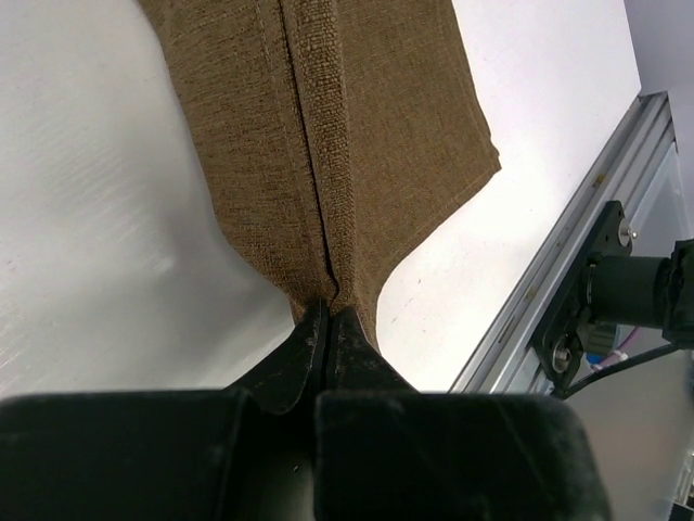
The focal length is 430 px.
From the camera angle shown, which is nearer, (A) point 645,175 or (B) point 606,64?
(B) point 606,64

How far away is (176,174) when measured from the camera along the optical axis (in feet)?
0.553

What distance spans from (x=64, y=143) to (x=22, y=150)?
12 millimetres

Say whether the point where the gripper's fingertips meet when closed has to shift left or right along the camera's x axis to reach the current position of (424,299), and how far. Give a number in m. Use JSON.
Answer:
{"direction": "right", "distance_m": 0.052}

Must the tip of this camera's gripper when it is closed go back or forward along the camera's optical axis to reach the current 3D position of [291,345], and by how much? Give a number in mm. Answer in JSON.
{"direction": "back", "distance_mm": 45}

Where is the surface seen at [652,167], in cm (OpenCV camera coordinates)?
(36.5, -11.9, 50.6)

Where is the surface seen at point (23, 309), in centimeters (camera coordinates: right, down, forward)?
(-10.9, 1.4, 14.0)

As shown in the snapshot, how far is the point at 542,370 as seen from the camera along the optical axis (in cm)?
36.9

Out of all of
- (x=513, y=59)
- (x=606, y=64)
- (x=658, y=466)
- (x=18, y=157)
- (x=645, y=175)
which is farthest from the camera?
(x=658, y=466)

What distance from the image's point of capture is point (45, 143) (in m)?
0.142

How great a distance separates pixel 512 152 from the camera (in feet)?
1.050

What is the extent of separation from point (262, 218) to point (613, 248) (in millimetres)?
411

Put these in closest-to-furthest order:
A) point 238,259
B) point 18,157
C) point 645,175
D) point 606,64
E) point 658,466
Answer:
point 18,157, point 238,259, point 606,64, point 645,175, point 658,466

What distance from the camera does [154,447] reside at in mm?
32

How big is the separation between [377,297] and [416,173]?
0.075 metres

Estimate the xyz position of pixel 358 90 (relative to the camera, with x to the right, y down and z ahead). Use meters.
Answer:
(0.004, -0.090, 0.216)

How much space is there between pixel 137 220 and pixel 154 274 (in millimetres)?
21

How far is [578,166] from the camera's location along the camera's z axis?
15.41 inches

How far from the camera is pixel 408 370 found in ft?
0.851

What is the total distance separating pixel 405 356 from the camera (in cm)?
25.6

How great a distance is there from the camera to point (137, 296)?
0.162 metres

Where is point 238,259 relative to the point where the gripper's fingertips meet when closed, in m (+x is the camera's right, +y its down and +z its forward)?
(-0.044, -0.019, 0.037)

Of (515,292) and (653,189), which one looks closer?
(515,292)

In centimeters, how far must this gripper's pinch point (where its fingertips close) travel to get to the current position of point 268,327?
5.9

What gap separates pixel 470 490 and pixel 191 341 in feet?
0.540

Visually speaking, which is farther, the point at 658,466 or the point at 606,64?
the point at 658,466
